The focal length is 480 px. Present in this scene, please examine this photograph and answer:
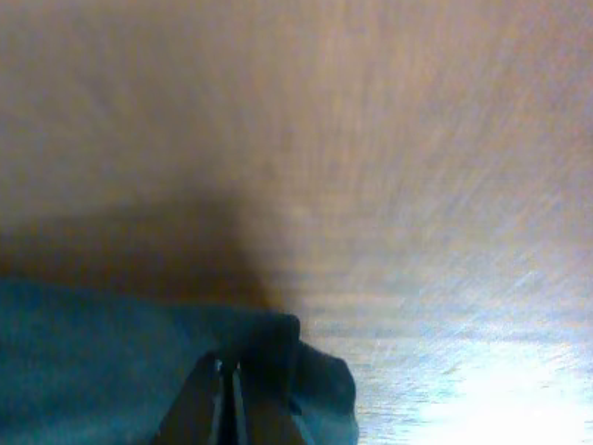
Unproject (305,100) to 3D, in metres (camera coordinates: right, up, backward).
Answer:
(0.002, 0.034, -0.135)

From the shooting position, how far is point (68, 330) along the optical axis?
142 mm

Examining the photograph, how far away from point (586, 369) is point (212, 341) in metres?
0.10

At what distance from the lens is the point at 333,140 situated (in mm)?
136

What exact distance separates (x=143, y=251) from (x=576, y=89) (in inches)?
4.96

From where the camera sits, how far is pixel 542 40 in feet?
0.43

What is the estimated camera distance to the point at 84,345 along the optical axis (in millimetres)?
143

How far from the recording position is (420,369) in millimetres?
142

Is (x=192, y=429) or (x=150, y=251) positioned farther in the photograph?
(x=150, y=251)

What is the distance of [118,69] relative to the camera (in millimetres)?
135

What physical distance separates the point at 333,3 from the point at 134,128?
67mm

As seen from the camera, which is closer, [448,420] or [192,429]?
[192,429]

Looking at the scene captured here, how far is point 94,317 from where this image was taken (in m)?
0.14

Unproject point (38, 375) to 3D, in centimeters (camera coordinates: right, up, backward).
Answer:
(-8.3, -4.9, -14.5)

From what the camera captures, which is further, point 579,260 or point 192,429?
point 579,260

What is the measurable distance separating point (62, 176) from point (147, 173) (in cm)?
2.8

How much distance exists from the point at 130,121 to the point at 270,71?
1.72 inches

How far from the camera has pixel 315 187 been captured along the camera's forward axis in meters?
0.14

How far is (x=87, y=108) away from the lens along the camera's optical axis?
13.6 cm

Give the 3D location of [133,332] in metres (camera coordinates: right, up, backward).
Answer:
(-0.050, -0.034, -0.142)

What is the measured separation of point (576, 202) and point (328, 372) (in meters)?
0.08
